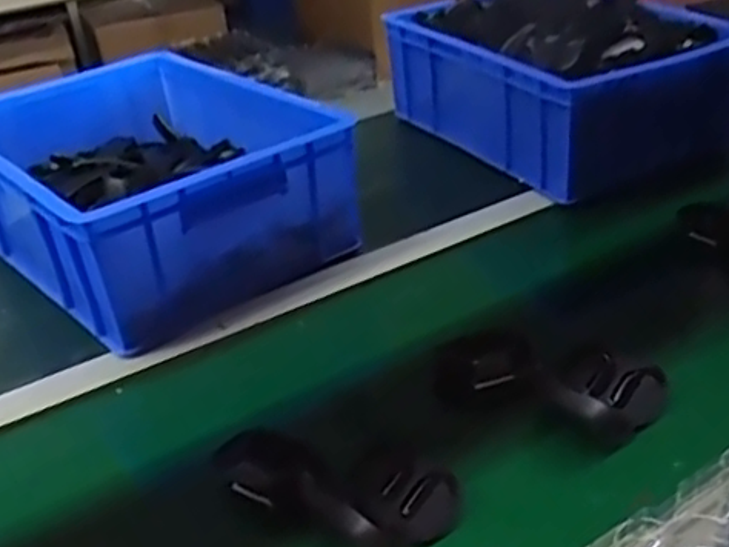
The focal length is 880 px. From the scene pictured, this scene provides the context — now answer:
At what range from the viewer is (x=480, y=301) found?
1.012 meters

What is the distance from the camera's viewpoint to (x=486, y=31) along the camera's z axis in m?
1.186

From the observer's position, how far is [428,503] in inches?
23.88

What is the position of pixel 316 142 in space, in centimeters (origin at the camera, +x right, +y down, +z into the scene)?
(-4.6, -12.6, 85.8)

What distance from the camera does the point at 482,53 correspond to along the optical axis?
42.00 inches

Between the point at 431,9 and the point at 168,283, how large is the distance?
1.898ft

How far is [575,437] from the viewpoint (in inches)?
26.50

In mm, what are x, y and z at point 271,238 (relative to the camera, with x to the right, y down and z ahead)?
(-91, -34, 881)

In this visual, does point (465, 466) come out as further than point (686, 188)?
No

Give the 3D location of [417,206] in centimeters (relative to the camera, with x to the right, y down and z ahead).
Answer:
(7.9, -9.8, 129.7)

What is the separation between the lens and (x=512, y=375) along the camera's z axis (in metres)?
0.738

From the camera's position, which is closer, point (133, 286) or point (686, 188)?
point (133, 286)

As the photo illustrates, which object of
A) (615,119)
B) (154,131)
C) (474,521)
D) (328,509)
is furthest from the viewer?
(154,131)

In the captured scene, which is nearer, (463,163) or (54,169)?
(54,169)

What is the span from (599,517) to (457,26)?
81.5 cm

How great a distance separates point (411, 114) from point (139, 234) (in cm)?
55.3

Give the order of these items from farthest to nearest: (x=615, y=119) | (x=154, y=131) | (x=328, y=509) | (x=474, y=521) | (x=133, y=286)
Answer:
(x=154, y=131)
(x=615, y=119)
(x=133, y=286)
(x=474, y=521)
(x=328, y=509)

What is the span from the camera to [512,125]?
102.6cm

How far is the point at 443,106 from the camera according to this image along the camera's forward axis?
3.783 ft

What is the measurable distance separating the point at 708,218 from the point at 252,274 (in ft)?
1.622

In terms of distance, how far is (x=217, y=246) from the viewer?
833mm

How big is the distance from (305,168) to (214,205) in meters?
0.101

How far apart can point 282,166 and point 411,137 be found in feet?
1.474
